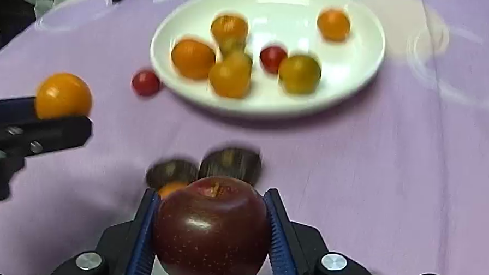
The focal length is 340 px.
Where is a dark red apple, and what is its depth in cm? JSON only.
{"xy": [211, 237], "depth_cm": 8.7}
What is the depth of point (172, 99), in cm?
34.4
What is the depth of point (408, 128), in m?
0.263
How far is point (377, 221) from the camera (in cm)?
21.2
